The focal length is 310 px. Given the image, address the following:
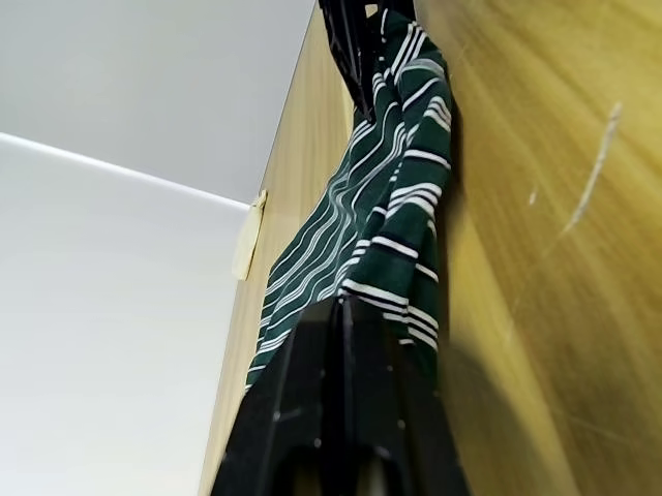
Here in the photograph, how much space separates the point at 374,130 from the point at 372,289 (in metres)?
0.120

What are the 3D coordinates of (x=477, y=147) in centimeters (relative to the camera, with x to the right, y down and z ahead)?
(5.5, -4.8, 12.3)

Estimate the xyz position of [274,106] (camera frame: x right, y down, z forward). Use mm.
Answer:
(-139, -366, 708)

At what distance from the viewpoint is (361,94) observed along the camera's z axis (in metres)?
0.179

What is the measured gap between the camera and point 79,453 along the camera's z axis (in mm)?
497

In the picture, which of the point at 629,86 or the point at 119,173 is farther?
the point at 119,173

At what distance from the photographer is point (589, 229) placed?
0.273 feet

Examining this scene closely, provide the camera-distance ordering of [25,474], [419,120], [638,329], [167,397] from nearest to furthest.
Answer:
[638,329] → [419,120] → [25,474] → [167,397]

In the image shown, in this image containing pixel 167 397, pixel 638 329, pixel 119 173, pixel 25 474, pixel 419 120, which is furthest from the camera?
pixel 119 173

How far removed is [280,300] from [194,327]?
0.520 metres

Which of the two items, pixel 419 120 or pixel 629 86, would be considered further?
pixel 419 120

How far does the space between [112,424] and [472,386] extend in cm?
65.1

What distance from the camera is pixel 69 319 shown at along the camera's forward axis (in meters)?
0.591

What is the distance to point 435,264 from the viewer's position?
118 millimetres

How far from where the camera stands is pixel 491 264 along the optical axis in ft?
0.352

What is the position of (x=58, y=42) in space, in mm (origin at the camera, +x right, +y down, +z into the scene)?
(-534, -435, 587)

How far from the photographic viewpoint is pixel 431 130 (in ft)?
0.380

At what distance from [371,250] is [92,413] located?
0.658m

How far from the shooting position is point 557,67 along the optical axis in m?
0.100

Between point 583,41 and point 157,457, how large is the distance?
71.5 cm

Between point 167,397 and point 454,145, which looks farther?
point 167,397

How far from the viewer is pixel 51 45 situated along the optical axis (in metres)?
0.591

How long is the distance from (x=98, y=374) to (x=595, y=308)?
0.717 meters
